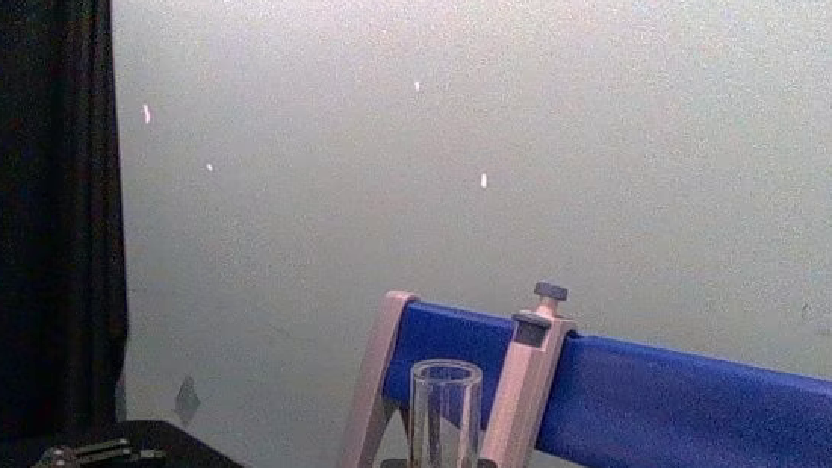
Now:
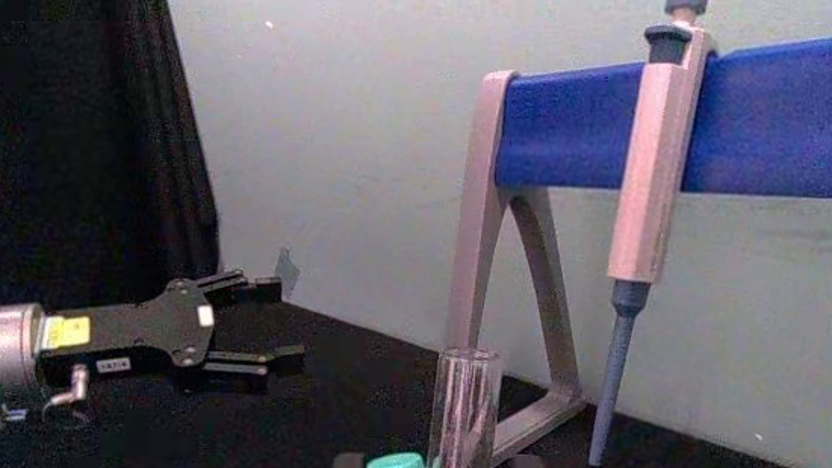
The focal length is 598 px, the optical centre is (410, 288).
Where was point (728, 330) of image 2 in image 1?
out of view
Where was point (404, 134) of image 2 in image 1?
[319, 298]
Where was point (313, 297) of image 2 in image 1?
[212, 432]
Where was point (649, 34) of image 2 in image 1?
[517, 319]
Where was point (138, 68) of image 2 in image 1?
[74, 179]
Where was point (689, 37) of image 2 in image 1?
[548, 325]
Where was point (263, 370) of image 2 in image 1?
out of view
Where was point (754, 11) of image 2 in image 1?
[619, 274]
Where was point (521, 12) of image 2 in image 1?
[433, 222]
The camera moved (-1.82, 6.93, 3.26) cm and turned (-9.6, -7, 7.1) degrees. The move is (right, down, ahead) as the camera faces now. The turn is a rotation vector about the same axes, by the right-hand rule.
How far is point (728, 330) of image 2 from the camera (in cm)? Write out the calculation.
Match in image 1: out of view, so can't triangulate
Estimated depth ~ 41.9 cm
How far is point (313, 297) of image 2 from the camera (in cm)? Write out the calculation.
Match in image 1: (212, 432)
Lens distortion: small
Without the rotation = (212, 432) rotated by (9.6, 7, -7.1) degrees = (307, 344)
Parallax in y = 344 - 297 = 47 px
Pixels from centre = 344 - 288 = 56 px
Depth = (focal length * move down - pixels from centre * move ahead) / parallax = (598 * 6.93 - 56 * 3.26) / 47 = (4144.14 - 182.56) / 47 = 3961.58 / 47 = 84.3 cm
